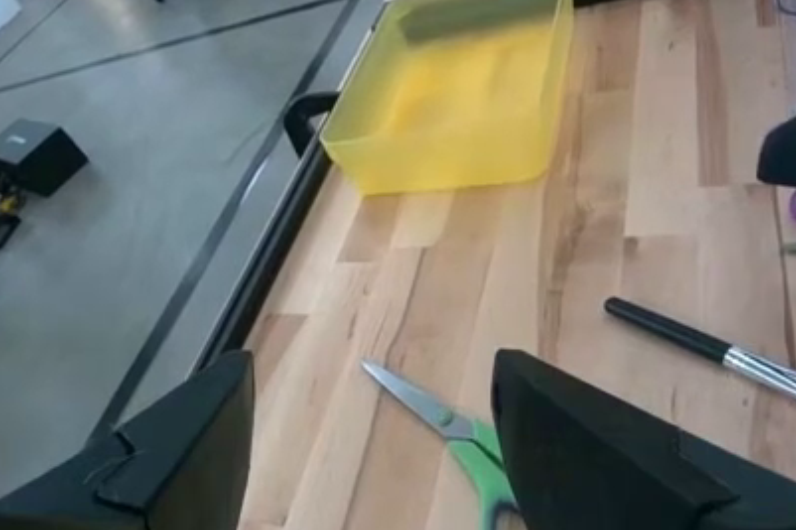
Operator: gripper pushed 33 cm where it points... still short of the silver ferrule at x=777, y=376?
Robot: No.
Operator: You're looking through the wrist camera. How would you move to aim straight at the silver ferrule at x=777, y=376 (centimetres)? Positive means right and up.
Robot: (+22.1, -10.8)
